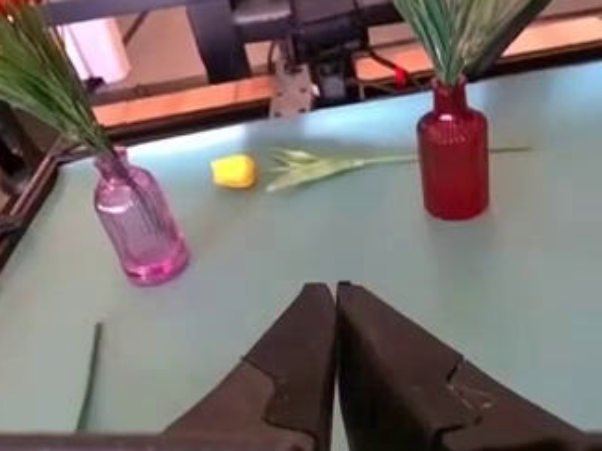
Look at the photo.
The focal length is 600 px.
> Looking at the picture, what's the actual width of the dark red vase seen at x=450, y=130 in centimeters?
5.7
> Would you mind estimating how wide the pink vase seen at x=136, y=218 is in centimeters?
5.7
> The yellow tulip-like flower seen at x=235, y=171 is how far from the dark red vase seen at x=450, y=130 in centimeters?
23.8
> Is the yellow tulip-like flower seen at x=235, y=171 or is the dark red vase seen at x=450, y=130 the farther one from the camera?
yellow tulip-like flower
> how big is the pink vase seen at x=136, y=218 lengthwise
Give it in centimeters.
12.7
